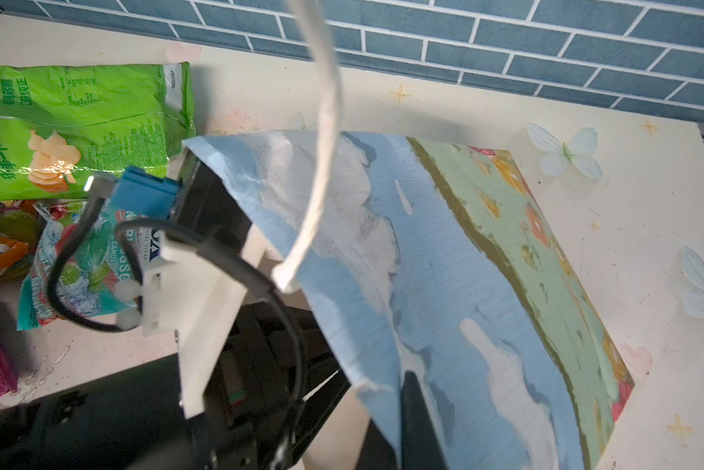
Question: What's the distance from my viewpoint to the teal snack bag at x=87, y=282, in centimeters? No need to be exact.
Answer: Close to 29 centimetres.

